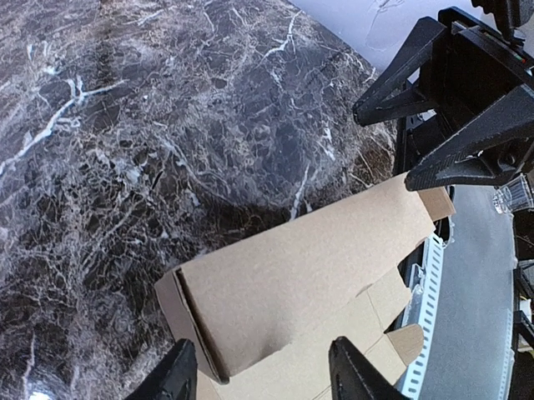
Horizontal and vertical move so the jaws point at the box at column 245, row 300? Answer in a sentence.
0.8 cm left and 0.5 cm up should do it.
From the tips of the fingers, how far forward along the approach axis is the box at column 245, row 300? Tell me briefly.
2.3 cm from the fingertips.
